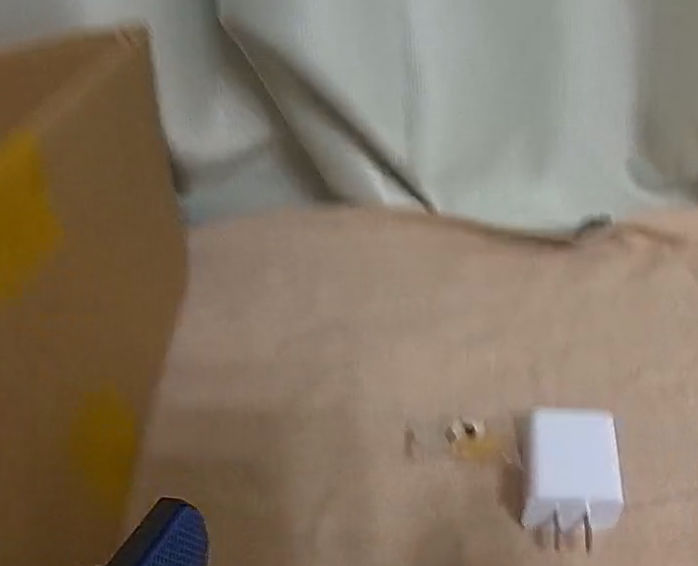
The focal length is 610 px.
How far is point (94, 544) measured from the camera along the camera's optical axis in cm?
21.0

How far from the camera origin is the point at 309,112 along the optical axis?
35.7 centimetres

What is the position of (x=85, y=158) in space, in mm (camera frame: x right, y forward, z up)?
(-106, 223, 50)

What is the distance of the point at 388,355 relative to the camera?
1.015ft

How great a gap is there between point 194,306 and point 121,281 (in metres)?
0.09

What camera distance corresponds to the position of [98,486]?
0.22 m

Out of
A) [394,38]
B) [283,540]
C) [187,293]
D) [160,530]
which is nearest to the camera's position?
[160,530]

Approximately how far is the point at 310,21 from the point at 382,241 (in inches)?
5.85

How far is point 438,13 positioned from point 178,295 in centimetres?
22.1

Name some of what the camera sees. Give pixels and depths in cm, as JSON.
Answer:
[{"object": "white plug adapter", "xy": [572, 469], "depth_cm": 21.8}]

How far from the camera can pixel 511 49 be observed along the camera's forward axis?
33.7 cm

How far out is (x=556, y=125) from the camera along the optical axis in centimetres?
37.1

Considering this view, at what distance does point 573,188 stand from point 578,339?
0.14 meters

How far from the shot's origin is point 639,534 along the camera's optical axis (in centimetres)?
21.1

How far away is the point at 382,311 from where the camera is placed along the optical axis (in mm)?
338

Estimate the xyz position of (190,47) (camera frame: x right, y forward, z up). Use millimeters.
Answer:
(-100, 341, 142)

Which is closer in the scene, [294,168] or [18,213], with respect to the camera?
[18,213]

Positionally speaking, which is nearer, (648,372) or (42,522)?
(42,522)
